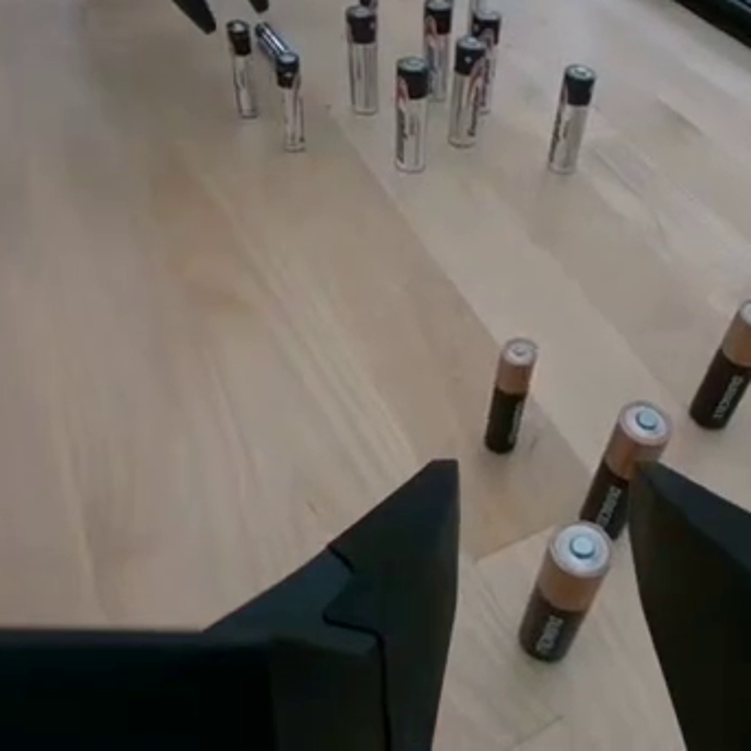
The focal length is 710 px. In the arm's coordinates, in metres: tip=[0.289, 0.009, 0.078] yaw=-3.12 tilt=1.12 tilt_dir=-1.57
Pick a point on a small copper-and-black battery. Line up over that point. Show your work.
Small copper-and-black battery: pixel (577, 557)
Going straight down, the gripper lands at: (510, 690)
Error right in the image ~ 0.011 m
Error up in the image ~ 0.011 m
Image right, in the arm's axes = (cos(yaw), sin(yaw)) = (cos(-3.12), sin(-3.12)) = (-1.000, -0.022)
Image up, in the arm's axes = (-sin(yaw), cos(yaw)) = (0.022, -1.000)
Move = error right * image right + error up * image up = 0.011 * (-1.000, -0.022) + 0.011 * (0.022, -1.000) = (-0.011, -0.011) m
Target = tip + move = (0.289, 0.009) + (-0.011, -0.011) = (0.278, -0.002) m
Length of the move = sqrt((-0.011)**2 + (-0.011)**2) = 0.016 m
Lined up already (within 0.02 m)? 0.016 < 0.02, so yes
